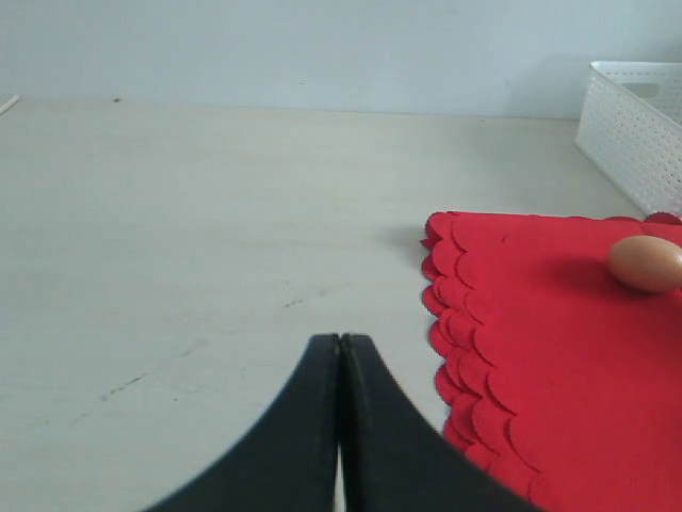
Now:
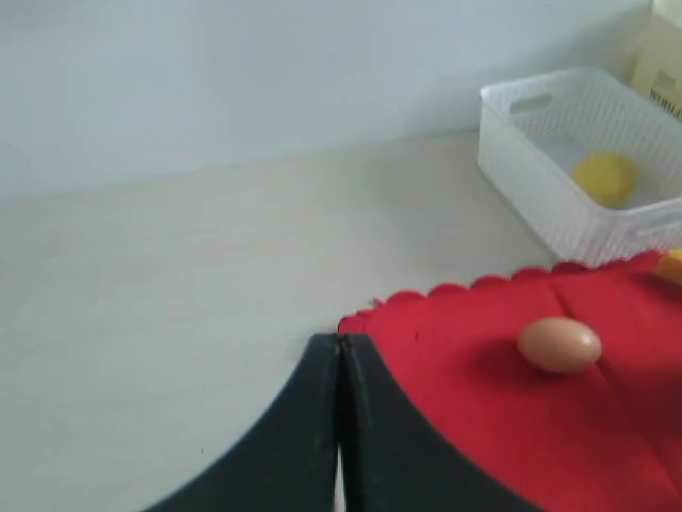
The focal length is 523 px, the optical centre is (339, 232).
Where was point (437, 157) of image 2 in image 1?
[535, 133]
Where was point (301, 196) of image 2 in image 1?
[400, 139]
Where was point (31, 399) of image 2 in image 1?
[141, 224]
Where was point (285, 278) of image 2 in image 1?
[378, 188]
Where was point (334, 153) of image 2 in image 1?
[435, 116]
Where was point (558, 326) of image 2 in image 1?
[651, 243]
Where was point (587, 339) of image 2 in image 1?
[679, 258]
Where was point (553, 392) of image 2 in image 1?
[639, 305]
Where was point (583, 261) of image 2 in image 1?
[676, 215]
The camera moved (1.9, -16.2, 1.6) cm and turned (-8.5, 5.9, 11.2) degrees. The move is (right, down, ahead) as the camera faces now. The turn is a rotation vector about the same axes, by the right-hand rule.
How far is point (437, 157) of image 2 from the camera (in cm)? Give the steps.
Match in image 1: (535, 133)
Lens distortion: small
With the camera's turn undone = (535, 133) rotated by (8.5, -5.9, -11.2) degrees = (453, 22)
Shift in y = 22 − 157 = -135 px
Pixels from centre = 22 − 232 = -210 px
Depth = (focal length × move down − pixels from centre × move ahead) ÷ shift = (523 × (-16.2) − (-210) × 1.6) ÷ (-135) = (-8472.6 − (-336)) ÷ (-135) = -8136.6 ÷ (-135) = 60.3 cm
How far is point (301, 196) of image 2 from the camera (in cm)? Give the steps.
Match in image 1: (400, 139)
Lens distortion: small
With the camera's turn undone = (400, 139) rotated by (8.5, -5.9, -11.2) degrees = (320, 52)
Shift in y = 52 − 196 = -144 px
Pixels from centre = 52 − 232 = -180 px
Depth = (focal length × move down − pixels from centre × move ahead) ÷ shift = (523 × (-16.2) − (-180) × 1.6) ÷ (-144) = (-8472.6 − (-288)) ÷ (-144) = -8184.6 ÷ (-144) = 56.8 cm
